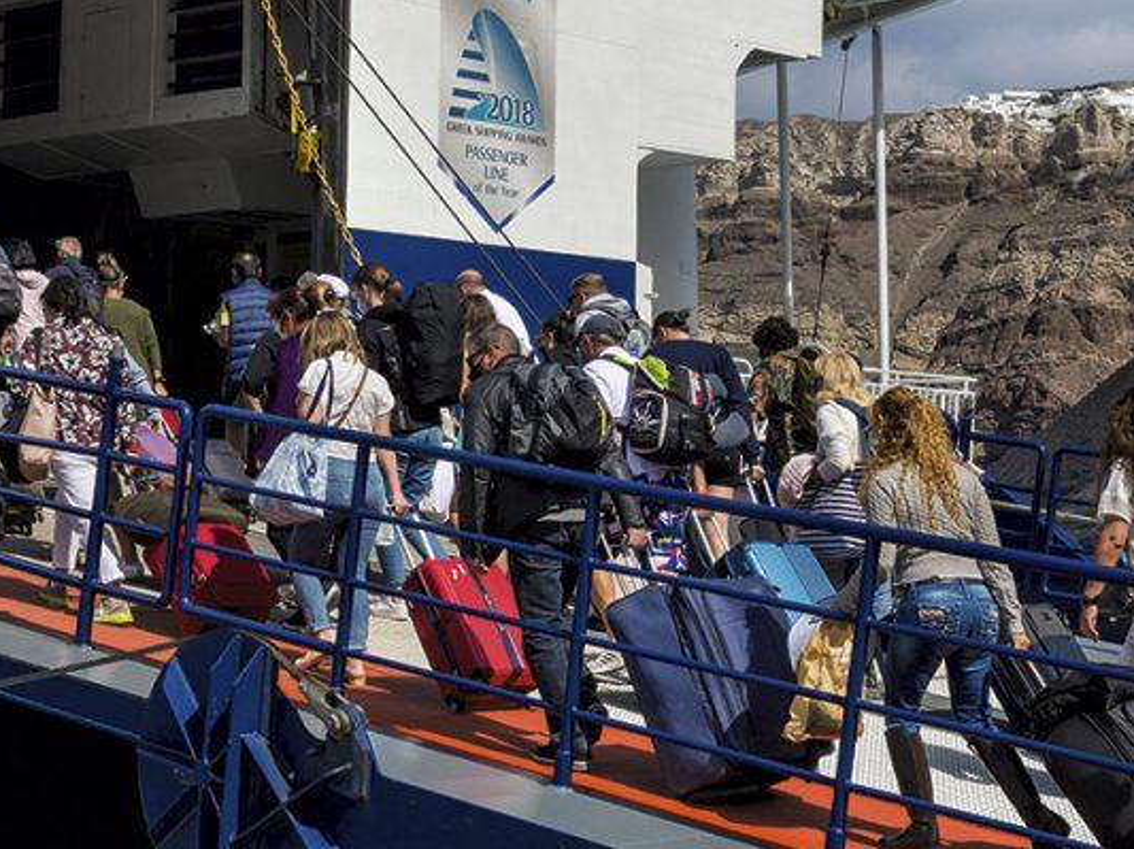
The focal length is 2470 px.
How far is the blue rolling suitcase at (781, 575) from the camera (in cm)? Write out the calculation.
Edges: (729, 551), (834, 596)
True span ≈ 36.2 cm
Apparent span = sqrt((834 - 729)^2 + (596 - 551)^2) = 114 px
Distance from the camera = focal length * true span / apparent span = 2470 * 36.2 / 114 = 784.3 cm
